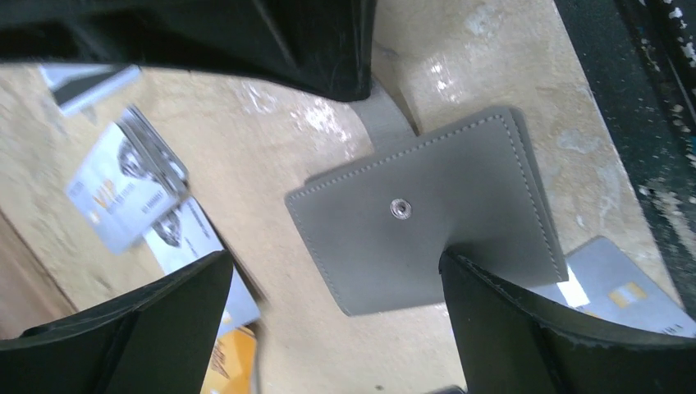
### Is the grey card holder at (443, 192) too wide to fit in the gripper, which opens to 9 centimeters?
Nope

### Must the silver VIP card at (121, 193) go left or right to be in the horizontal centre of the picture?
Right

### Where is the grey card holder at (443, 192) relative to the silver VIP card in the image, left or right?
Right

